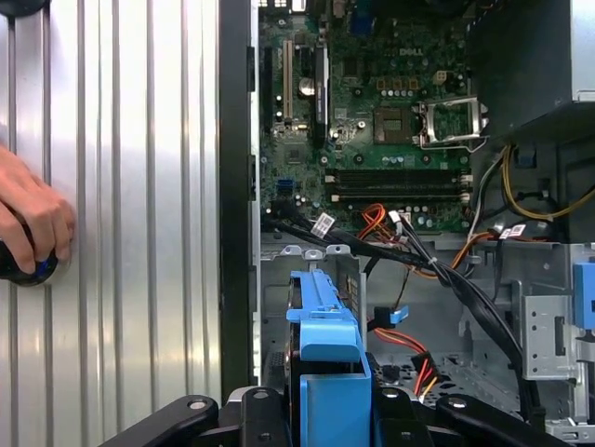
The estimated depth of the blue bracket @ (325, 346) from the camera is 11.5 cm.
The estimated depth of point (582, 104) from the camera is 27.9 cm.
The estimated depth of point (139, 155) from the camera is 42.3 cm.
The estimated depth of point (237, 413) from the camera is 11.0 cm.
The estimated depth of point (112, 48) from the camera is 42.3 cm.
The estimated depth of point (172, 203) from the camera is 42.3 cm.
